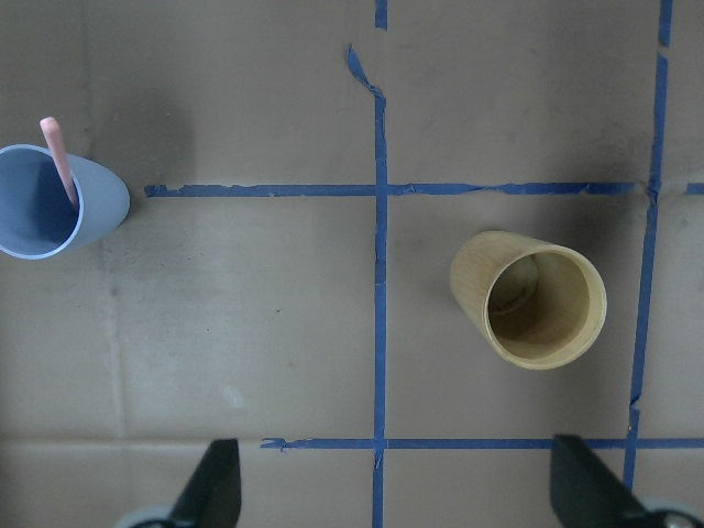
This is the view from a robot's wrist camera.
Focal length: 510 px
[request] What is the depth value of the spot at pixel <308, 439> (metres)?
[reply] Somewhere near 0.484m.
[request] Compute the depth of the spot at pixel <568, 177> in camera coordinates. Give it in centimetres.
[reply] 44.3cm, roughly.
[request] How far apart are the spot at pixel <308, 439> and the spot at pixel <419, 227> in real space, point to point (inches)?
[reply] 8.9in or so.
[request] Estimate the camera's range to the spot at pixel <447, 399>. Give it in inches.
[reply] About 18.7in from the camera.
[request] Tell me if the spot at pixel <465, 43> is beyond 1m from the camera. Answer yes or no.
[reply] No
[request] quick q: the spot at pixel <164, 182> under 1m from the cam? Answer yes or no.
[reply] Yes
